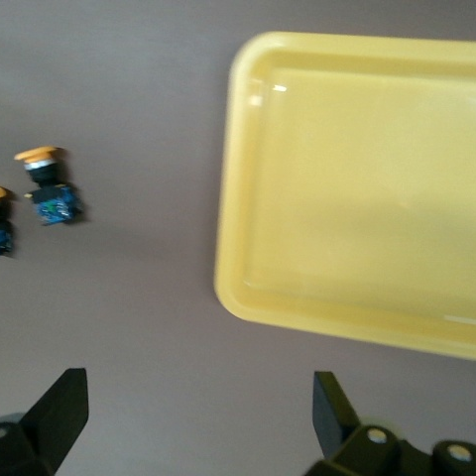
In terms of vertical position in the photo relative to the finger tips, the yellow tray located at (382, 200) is further up.
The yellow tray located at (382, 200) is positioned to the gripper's right.
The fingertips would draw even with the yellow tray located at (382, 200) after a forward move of 20 cm.
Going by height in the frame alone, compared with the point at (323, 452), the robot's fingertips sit higher.
